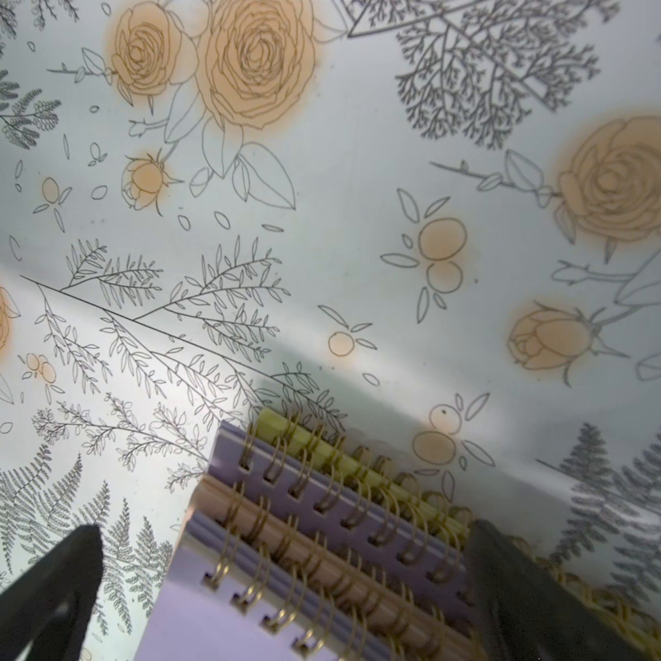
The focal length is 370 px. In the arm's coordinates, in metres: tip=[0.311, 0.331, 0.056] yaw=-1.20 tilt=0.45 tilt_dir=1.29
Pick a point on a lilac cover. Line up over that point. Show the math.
Lilac cover: pixel (439, 593)
Spot straight below the gripper: (291, 519)
Error right in the picture ~ 0.040 m
Error up in the picture ~ -0.017 m
Picture right, in the arm's axes = (cos(yaw), sin(yaw)) = (cos(-1.20), sin(-1.20)) = (0.362, -0.932)
Picture up, in the arm's axes = (-sin(yaw), cos(yaw)) = (0.932, 0.362)
Move = error right * picture right + error up * picture up = 0.040 * (0.362, -0.932) + (-0.017) * (0.932, 0.362) = (-0.001, -0.043) m
Goal = tip + move = (0.311, 0.331) + (-0.001, -0.043) = (0.310, 0.288) m
Distance to move = sqrt((-0.001)**2 + (-0.043)**2) = 0.043 m
Lined up to begin with (within 0.02 m)? 0.043 >= 0.02, so no
